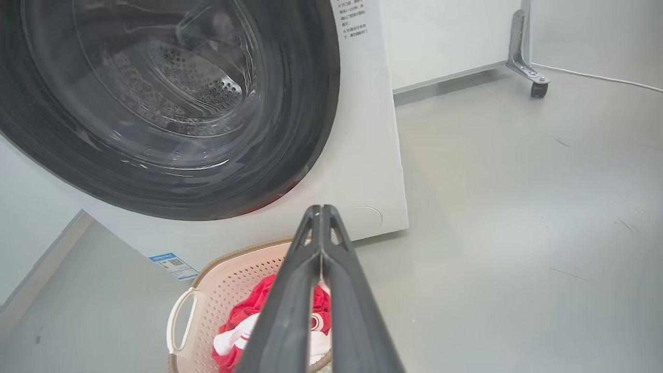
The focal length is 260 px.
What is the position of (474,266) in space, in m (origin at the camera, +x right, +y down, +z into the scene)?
(0.295, 0.125, 0.526)

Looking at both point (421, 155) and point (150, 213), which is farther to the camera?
point (421, 155)

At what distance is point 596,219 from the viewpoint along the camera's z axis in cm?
52.0

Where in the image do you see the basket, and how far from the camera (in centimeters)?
[228, 289], 52.2 centimeters

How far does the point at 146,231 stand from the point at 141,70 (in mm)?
308

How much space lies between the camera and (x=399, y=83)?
0.971m

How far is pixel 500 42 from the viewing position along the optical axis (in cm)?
90.7

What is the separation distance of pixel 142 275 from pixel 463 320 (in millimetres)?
903

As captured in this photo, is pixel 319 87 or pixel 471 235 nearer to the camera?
pixel 319 87

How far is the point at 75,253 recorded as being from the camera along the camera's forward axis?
103.0 cm

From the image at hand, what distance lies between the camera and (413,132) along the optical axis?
94.5 centimetres

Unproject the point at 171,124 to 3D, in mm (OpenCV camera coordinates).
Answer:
(-267, -136, 419)

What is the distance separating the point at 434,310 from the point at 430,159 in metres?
0.482

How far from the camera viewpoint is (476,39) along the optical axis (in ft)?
2.930

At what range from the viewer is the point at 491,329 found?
435mm

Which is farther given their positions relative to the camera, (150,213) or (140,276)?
(140,276)

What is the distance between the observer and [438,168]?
0.766 metres

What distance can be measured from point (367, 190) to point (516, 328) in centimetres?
34.8
